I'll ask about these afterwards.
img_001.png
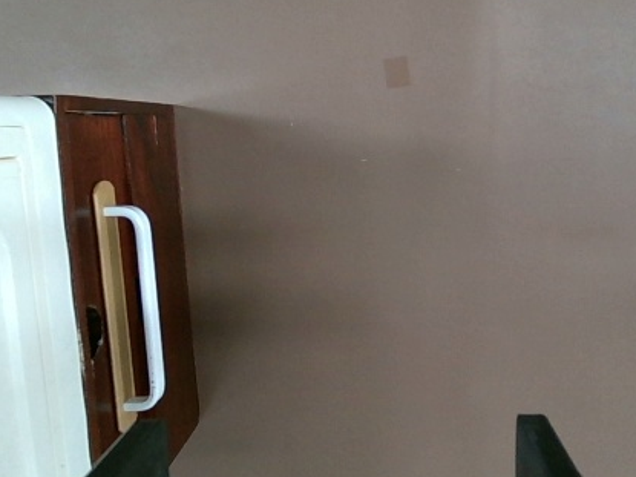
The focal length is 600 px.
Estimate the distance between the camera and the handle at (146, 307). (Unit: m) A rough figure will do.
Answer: The camera is 0.50 metres from the handle at (146, 307).
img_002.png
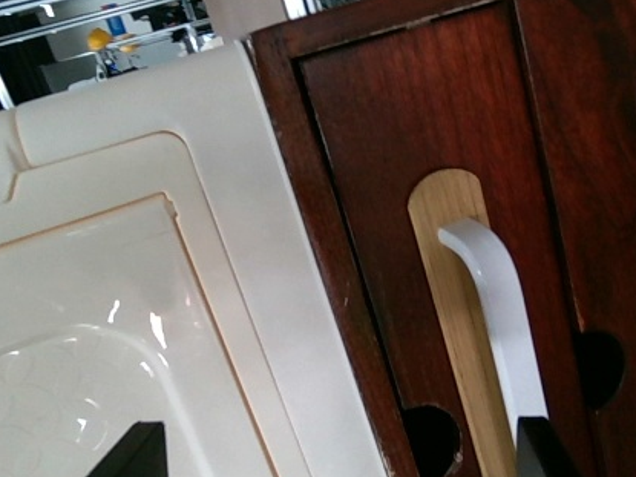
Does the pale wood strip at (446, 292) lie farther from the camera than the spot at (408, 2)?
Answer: Yes.
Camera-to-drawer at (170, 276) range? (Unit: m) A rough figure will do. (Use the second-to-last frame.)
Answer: About 0.61 metres.
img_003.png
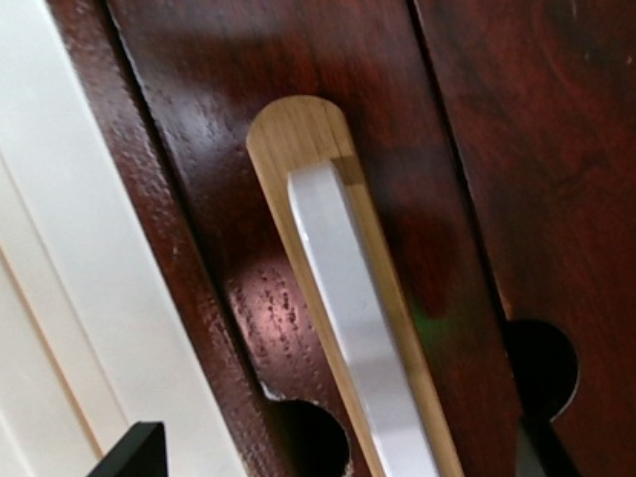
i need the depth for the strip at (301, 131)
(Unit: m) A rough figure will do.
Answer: Approximately 0.17 metres.
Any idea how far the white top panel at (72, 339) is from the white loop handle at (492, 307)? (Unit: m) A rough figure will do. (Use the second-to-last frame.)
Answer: Somewhere around 0.14 metres.
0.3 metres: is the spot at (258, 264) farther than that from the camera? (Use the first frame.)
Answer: Yes.
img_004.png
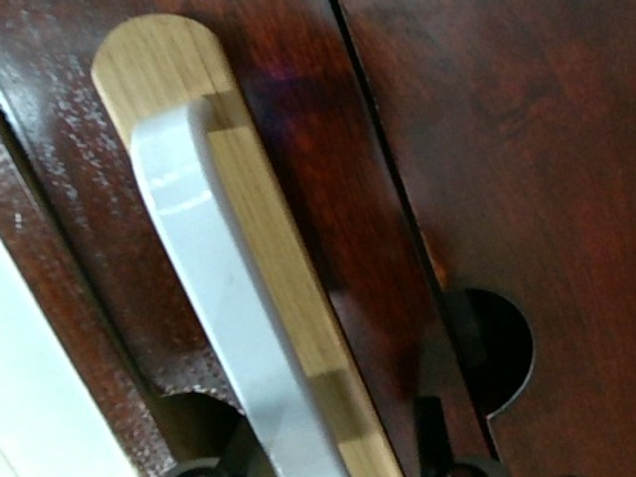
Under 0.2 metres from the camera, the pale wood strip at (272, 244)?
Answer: Yes.
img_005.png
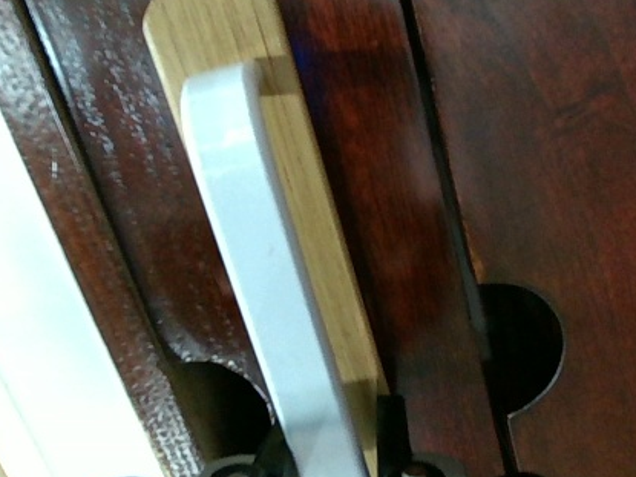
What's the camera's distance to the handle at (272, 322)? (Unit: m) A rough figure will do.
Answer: 0.12 metres, roughly.
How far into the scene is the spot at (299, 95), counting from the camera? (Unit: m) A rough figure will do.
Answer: About 0.13 metres from the camera.
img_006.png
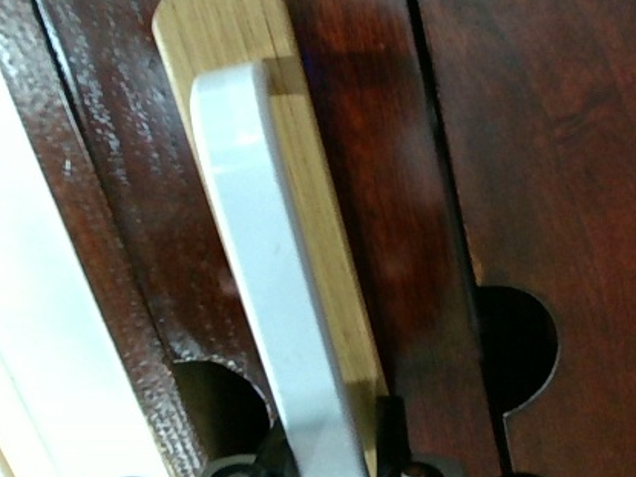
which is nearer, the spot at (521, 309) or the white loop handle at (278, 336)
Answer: The white loop handle at (278, 336), by the look of it.
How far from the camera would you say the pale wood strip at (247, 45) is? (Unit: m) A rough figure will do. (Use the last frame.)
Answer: Roughly 0.13 metres.
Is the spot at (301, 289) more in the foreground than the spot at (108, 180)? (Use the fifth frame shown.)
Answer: Yes.
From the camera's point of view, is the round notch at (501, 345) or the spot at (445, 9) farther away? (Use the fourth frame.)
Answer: The round notch at (501, 345), by depth.
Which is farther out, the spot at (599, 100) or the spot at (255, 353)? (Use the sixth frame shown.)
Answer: It would be the spot at (255, 353).
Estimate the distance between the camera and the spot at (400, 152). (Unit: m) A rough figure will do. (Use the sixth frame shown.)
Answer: 0.15 metres.
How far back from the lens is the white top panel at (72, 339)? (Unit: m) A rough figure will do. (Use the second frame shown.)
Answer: It's about 0.21 metres away.
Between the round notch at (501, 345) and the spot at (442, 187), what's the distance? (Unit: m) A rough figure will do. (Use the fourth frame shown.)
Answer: It comes to 0.05 metres.
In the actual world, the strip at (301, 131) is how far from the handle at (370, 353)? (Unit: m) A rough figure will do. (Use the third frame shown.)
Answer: Around 0.07 metres, point to point.
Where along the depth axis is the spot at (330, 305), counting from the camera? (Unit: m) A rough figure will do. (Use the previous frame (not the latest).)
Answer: Estimated at 0.14 metres.
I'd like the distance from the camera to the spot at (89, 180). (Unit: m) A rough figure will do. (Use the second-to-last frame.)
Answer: It's about 0.15 metres away.
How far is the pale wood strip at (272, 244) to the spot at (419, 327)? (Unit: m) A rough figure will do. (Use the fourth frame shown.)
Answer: Just about 0.05 metres.
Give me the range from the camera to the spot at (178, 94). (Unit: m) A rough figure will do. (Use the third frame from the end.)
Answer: Looks like 0.14 metres.
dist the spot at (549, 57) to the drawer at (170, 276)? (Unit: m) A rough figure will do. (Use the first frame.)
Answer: 0.44 metres or so.
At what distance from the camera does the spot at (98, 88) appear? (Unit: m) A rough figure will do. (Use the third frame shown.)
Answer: Depth: 0.17 metres.
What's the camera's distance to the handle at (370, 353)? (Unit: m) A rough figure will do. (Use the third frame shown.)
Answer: About 0.16 metres from the camera.
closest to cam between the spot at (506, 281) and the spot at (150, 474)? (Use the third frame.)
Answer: The spot at (150, 474), it seems.
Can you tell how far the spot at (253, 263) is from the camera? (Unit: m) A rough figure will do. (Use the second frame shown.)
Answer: That's 0.21 metres.
